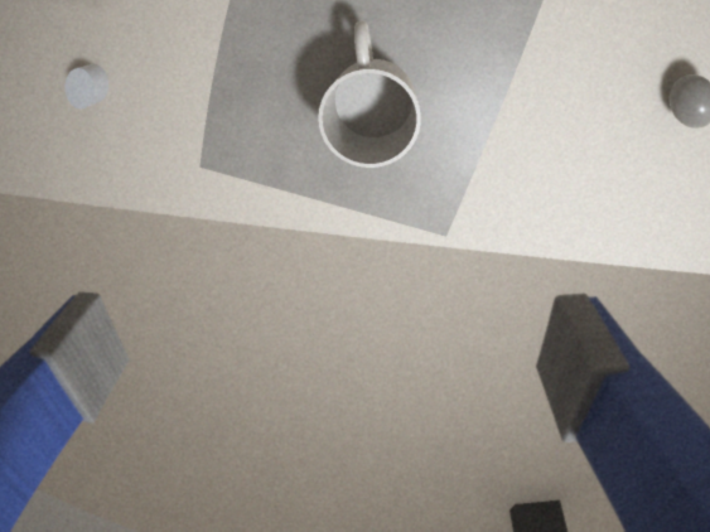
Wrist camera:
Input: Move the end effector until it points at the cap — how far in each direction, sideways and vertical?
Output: left 295 mm, up 41 mm
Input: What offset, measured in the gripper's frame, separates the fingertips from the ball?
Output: right 314 mm, up 25 mm, forward 267 mm
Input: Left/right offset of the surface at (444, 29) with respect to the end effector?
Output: right 68 mm
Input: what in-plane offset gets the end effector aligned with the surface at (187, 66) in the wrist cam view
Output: left 181 mm, up 41 mm
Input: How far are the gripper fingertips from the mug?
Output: approximately 318 mm
